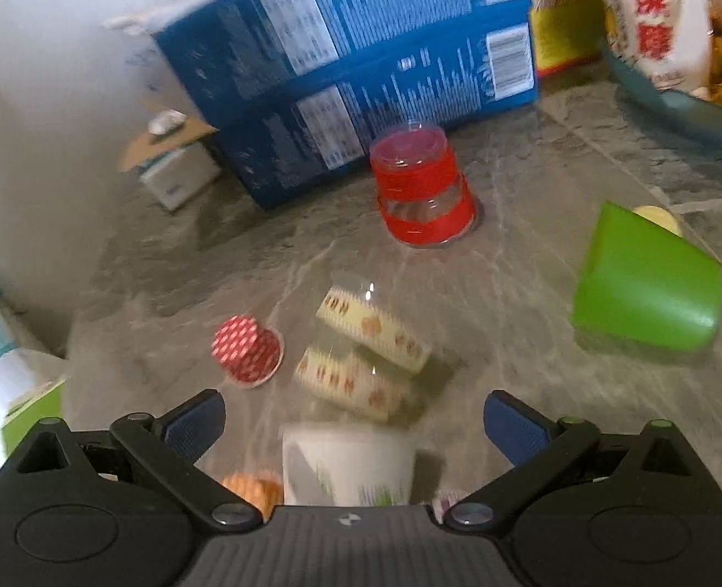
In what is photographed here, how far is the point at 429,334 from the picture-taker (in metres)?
0.255

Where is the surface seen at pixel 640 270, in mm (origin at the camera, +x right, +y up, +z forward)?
(137, 12, 166)

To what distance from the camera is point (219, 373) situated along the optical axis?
292 mm

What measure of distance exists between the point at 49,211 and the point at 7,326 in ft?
0.739

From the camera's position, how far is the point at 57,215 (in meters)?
0.524

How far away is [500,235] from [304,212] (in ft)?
0.582

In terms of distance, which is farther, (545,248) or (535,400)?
(545,248)

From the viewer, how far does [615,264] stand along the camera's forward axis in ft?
0.556

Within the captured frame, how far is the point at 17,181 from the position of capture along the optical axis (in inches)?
17.85

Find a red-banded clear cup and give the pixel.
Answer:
(423, 190)

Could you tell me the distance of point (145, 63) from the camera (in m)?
0.238

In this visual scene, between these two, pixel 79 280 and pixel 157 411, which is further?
pixel 79 280

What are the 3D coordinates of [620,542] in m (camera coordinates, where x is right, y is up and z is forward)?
(0.038, -0.036, 0.042)

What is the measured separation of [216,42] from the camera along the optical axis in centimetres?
24.4

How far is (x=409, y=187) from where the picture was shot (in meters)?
0.257

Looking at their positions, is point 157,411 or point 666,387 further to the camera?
point 157,411

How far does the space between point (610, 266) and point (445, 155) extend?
12.9 cm

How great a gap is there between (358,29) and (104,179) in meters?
0.468

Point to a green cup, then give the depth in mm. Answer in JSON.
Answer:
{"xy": [645, 283], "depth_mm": 166}
